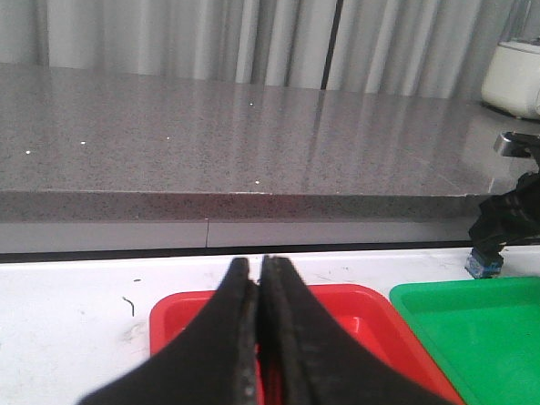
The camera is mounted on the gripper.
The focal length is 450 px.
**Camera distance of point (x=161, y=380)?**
6.5 centimetres

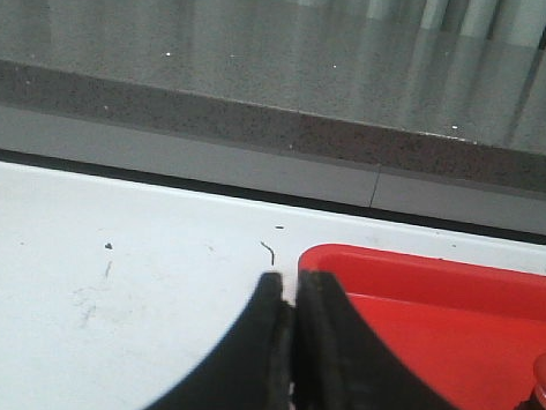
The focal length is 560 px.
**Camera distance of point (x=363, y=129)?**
51.3 centimetres

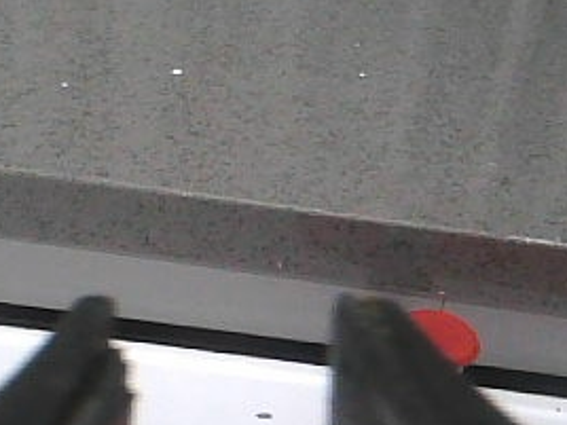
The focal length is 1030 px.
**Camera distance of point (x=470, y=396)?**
10.0 centimetres

